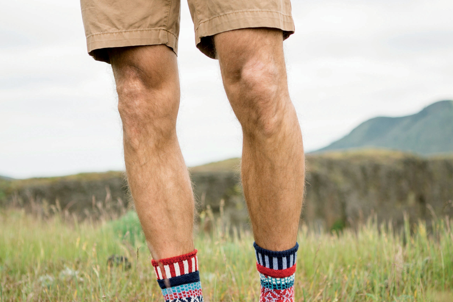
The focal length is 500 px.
Question: Which is the longer object end to end, the navy and white striped sock cuff at <275, 257> or the shorts hem at <240, 23>? Answer in a sentence.
Answer: Size-wise, of the navy and white striped sock cuff at <275, 257> and the shorts hem at <240, 23>, the bigger one is the shorts hem.

Question: Checking: how far is the shorts hem at <240, 23> from the red and white striped sock cuff at <176, 265>? (in inches) Answer in a sentence.
Answer: In the real scene, the shorts hem at <240, 23> and the red and white striped sock cuff at <176, 265> are separated by 22.1 inches, point to point.

Question: Need to know how long the red and white striped sock cuff at <176, 265> is before moving on. (in inches) Answer in a sentence.
Answer: The length of the red and white striped sock cuff at <176, 265> is about 4.1 inches.

Question: How far away from the viewer does the red and white striped sock cuff at <176, 265> sit? (in inches) Answer in a sentence.
Answer: The distance from the camera to the red and white striped sock cuff at <176, 265> comes out to 46.8 inches.

